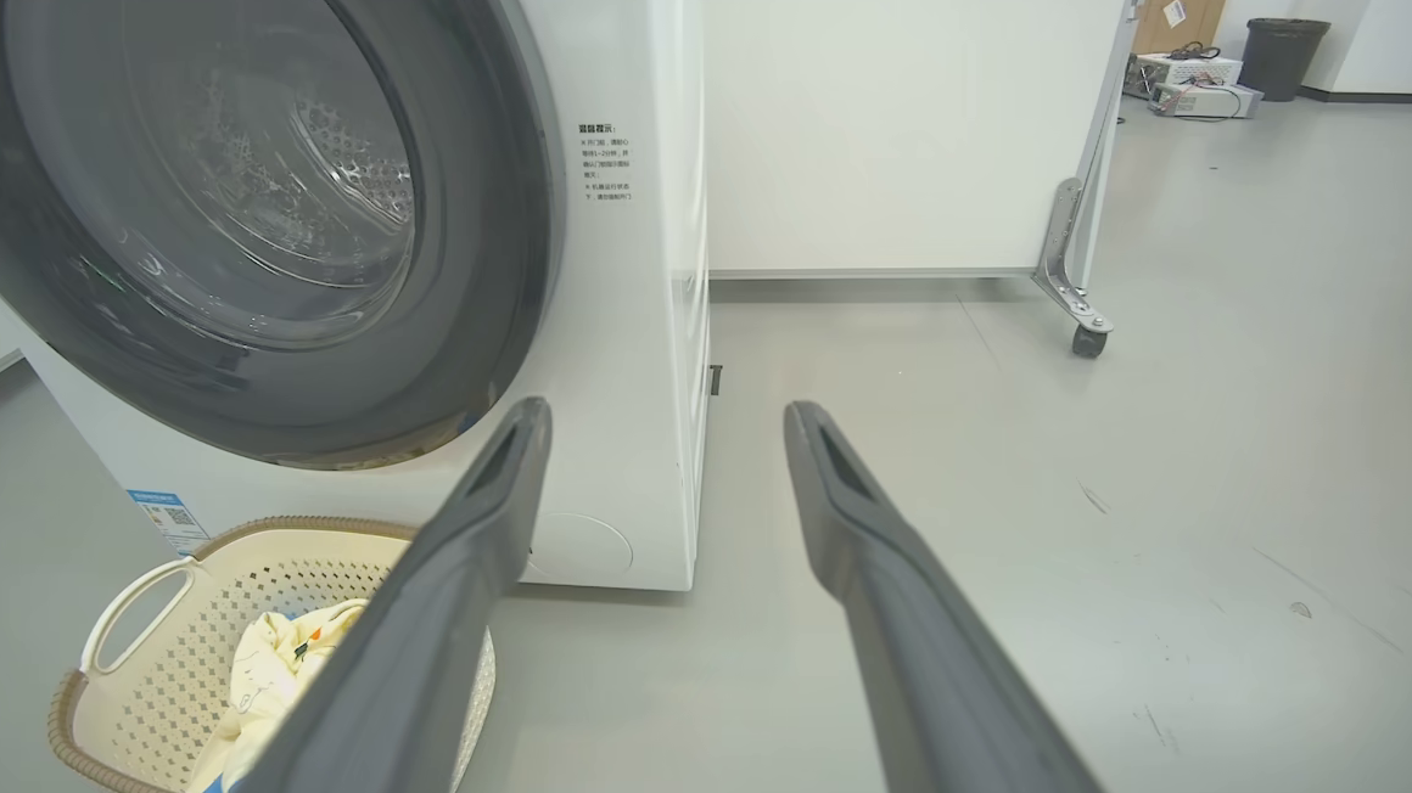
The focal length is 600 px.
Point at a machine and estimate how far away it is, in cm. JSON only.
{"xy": [300, 151], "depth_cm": 42.3}
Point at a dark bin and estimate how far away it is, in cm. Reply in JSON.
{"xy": [1284, 38], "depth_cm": 214.6}
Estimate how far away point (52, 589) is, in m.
0.69
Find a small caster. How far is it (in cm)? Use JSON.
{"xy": [1090, 339], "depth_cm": 91.2}
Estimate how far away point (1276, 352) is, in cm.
90.6
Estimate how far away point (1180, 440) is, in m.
0.77
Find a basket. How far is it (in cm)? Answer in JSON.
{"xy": [138, 707], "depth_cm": 46.2}
